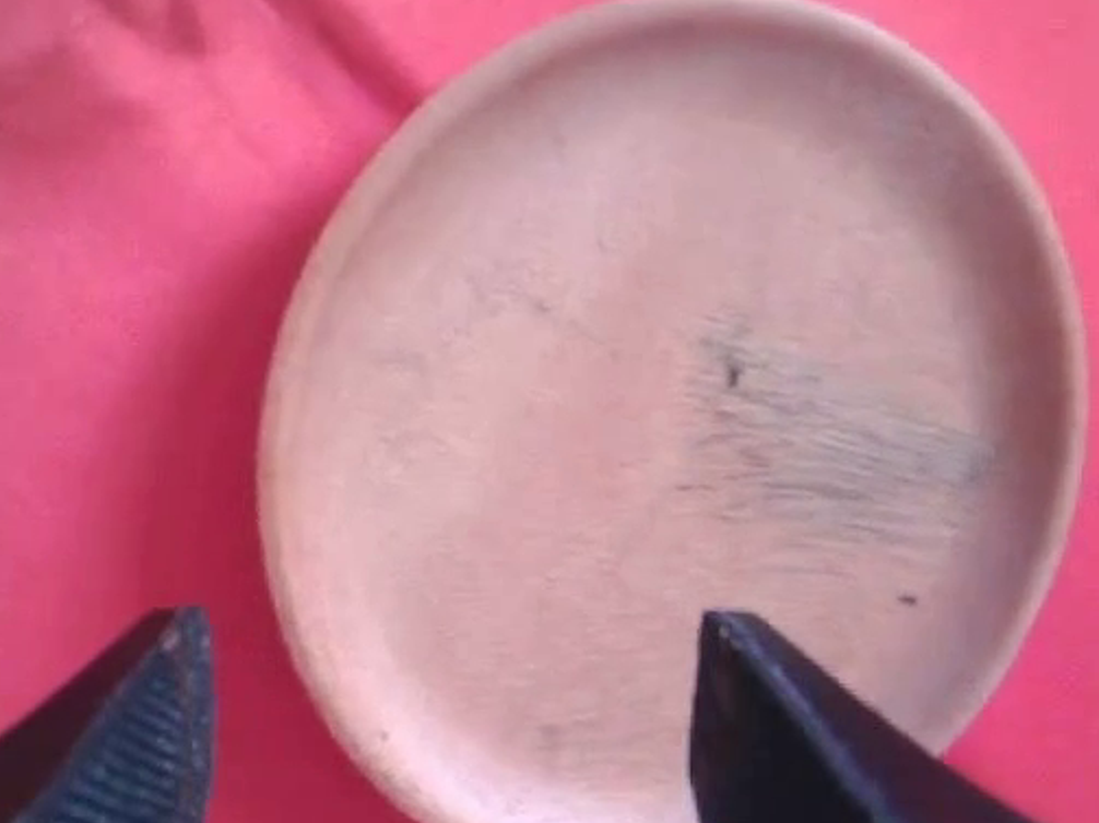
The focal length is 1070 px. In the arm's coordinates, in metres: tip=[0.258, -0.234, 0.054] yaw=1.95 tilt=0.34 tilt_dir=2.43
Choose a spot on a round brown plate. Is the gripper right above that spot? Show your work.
Round brown plate: pixel (689, 317)
Spot straight below the gripper: (353, 530)
Gap right in the image ≈ 0.060 m
Gap up in the image ≈ 0.033 m
Image right, in the arm's axes = (cos(yaw), sin(yaw)) = (cos(1.95), sin(1.95)) = (-0.370, 0.929)
Image up, in the arm's axes = (-sin(yaw), cos(yaw)) = (-0.929, -0.370)
Move = gap right * image right + gap up * image up = 0.060 * (-0.370, 0.929) + 0.033 * (-0.929, -0.370) = (-0.053, 0.044) m
Goal = tip + move = (0.258, -0.234) + (-0.053, 0.044) = (0.205, -0.190) m
Distance to move = sqrt((-0.053)^2 + 0.044^2) = 0.069 m
Lined up (within 0.02 m)? 0.069 >= 0.02, so no
